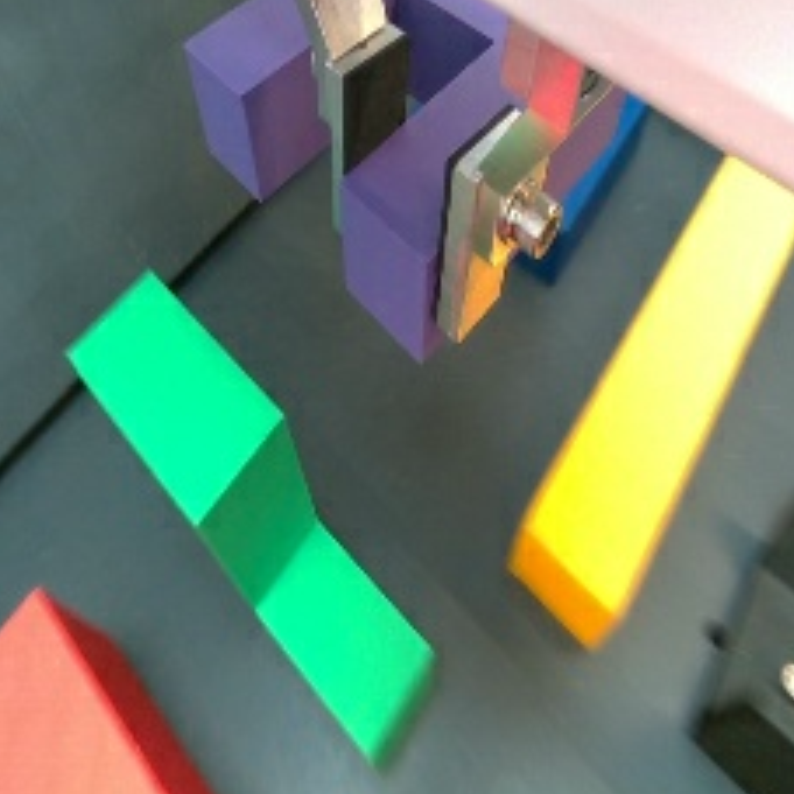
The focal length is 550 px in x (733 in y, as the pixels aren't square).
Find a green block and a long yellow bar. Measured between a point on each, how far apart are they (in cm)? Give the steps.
Green block: pixel (211, 438), depth ≈ 14.1 cm
Long yellow bar: pixel (585, 543), depth ≈ 18.5 cm
Offset in the image plane ≈ 11.8 cm
Depth offset = 18.5 − 14.1 = 4.4 cm
Total distance = √(offset in the image plane² + depth offset²) = √(11.8² + 4.4²) = 12.6 cm
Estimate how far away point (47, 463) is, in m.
0.256
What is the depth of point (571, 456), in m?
0.199
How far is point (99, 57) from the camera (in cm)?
26.4
